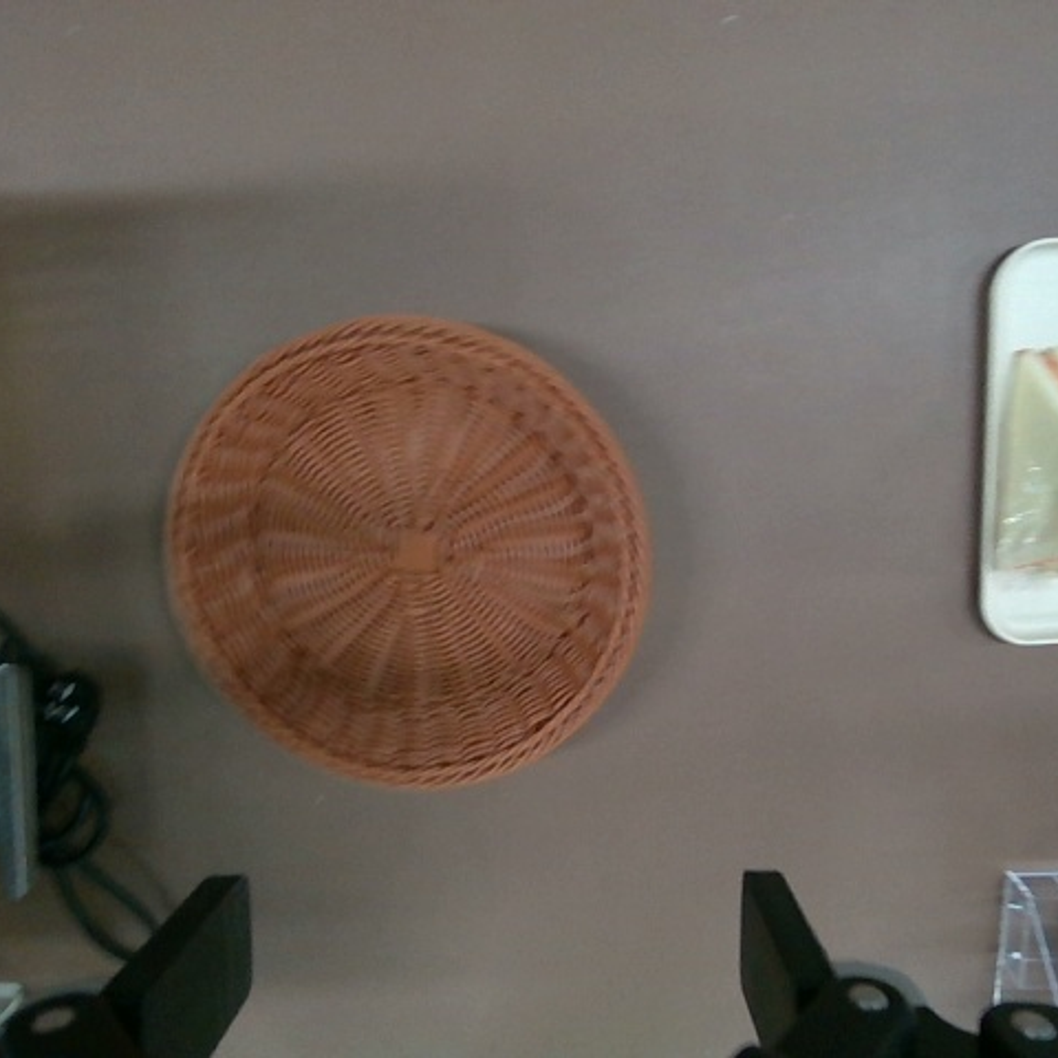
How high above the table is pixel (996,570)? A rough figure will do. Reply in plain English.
It's 0 cm up.
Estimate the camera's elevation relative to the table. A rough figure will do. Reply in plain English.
It's 56 cm up.
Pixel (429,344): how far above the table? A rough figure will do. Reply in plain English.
It's 5 cm up.
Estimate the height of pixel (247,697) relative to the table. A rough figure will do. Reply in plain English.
It's 5 cm up.
